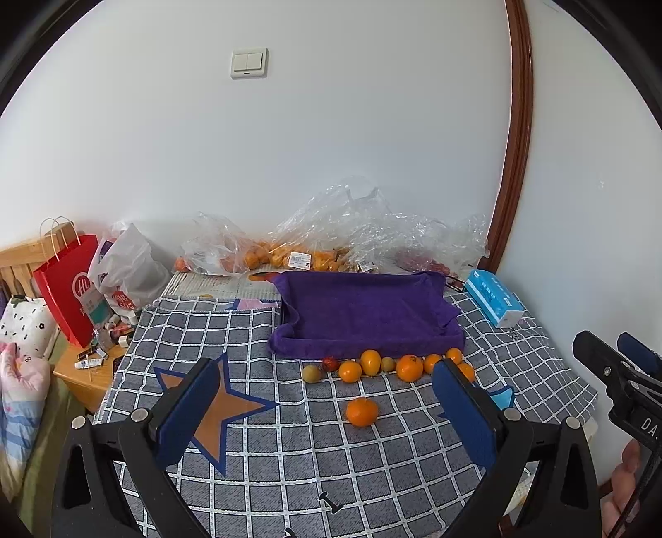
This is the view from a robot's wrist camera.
Please report the distance between the lens and point [136, 278].

51.8 centimetres

please estimate depth for point [416, 224]

48.9 centimetres

Compute the depth of point [149, 329] in camera coordinates.

38.6 centimetres

How far is point [235, 239] from where the picture was taken?

45.5 centimetres

Where along the depth axis is point [493, 369], counting from the camera?

36.6 centimetres

So how far away from us is point [231, 199] in this picture?

59.8 centimetres

What depth does the camera see point [540, 241] at?

54.0 centimetres

what is distance between point [136, 278] and point [416, 224]

68.0 centimetres

